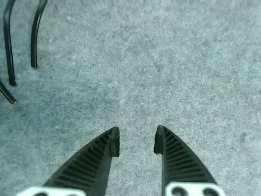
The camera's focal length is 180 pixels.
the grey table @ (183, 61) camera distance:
19.5 centimetres
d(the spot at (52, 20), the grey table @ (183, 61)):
14.0 centimetres
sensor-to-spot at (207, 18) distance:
20.4 centimetres
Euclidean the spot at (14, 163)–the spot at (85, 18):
15.9 centimetres
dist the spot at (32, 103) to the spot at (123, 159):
10.4 centimetres
